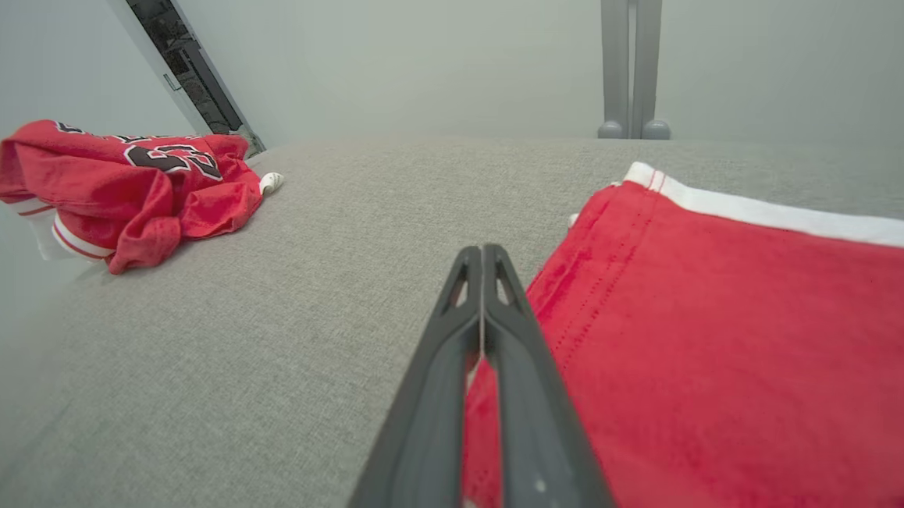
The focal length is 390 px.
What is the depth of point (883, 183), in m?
0.222
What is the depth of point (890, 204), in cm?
20.6
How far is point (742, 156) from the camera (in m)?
0.277
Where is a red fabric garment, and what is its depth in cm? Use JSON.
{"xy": [137, 193], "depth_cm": 33.9}
